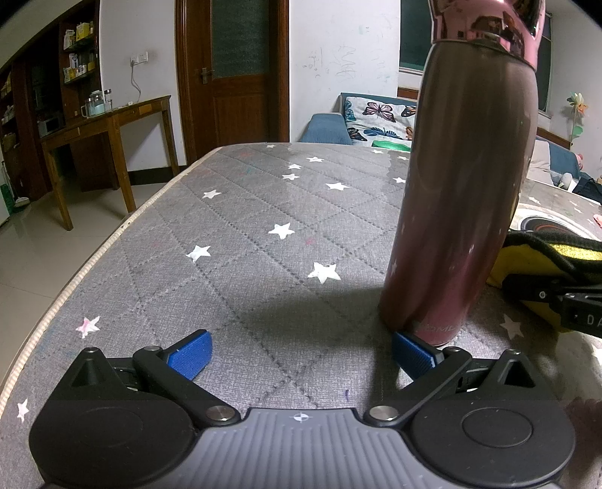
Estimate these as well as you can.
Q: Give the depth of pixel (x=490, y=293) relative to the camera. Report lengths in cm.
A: 19.7cm
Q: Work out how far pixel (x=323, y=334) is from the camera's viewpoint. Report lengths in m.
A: 0.170m
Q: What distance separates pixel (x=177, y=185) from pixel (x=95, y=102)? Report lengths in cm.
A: 217.6cm
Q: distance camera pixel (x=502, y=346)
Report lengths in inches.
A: 6.1in
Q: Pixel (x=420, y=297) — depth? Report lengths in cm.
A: 14.1cm
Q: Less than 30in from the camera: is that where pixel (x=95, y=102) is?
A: no
